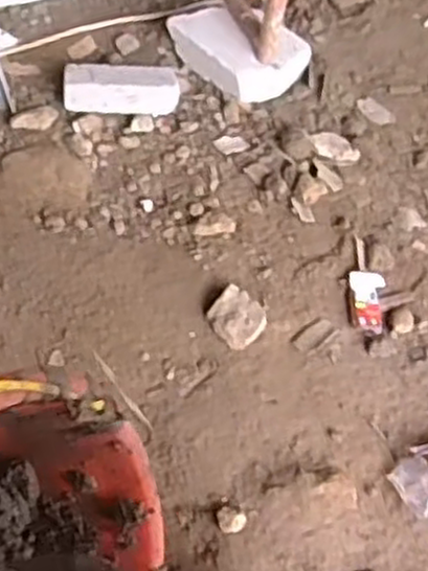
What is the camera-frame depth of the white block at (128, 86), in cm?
182.1
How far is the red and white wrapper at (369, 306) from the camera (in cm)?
161.4
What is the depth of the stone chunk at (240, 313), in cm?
155.5
